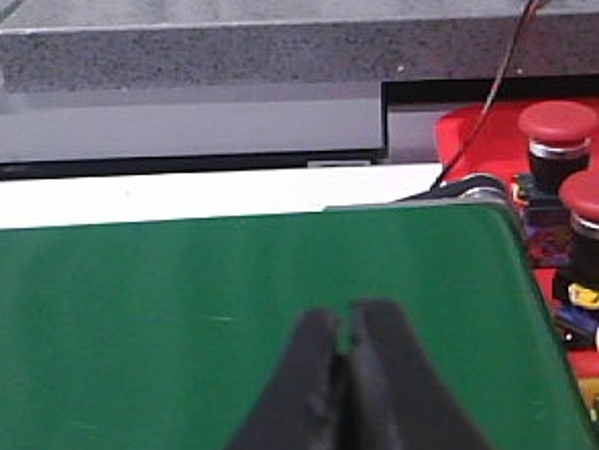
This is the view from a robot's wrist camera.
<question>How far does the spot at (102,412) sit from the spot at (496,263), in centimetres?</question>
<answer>14.8 centimetres</answer>
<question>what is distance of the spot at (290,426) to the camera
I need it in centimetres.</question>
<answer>8.8 centimetres</answer>
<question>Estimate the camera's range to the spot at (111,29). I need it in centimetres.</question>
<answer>56.3 centimetres</answer>
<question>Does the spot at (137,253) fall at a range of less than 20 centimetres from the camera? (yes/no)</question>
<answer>no</answer>
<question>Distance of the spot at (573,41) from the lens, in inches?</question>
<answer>21.8 inches</answer>
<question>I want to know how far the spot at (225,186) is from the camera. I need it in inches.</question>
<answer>23.5 inches</answer>
